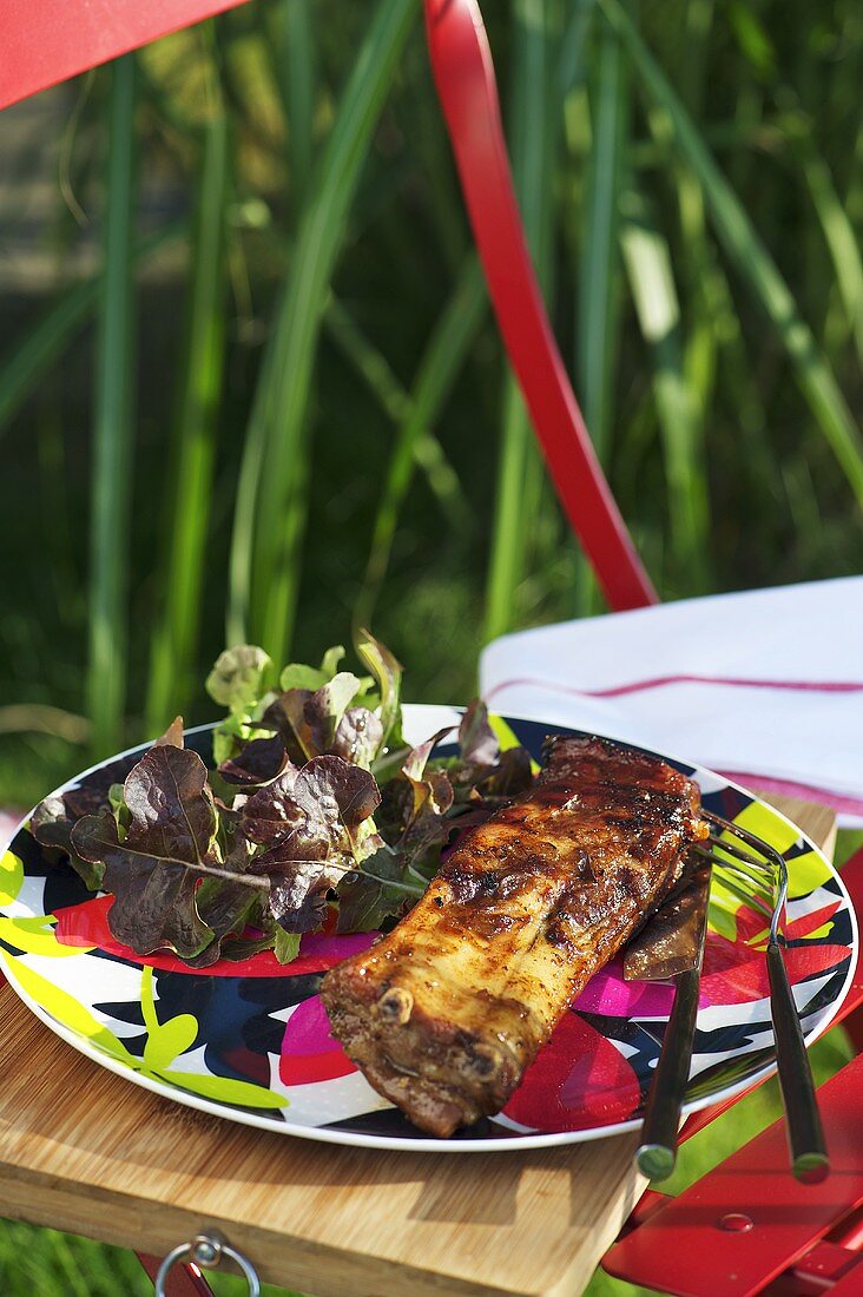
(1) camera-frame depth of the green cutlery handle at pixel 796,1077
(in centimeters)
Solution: about 62.5 cm
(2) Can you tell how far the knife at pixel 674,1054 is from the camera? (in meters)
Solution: about 0.644 m
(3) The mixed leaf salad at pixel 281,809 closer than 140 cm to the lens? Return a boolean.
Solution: true
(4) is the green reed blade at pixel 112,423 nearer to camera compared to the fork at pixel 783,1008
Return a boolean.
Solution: false
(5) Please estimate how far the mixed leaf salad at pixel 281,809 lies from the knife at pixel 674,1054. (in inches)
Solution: about 6.2 in
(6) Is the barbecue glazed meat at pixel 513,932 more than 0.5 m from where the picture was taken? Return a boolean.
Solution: true
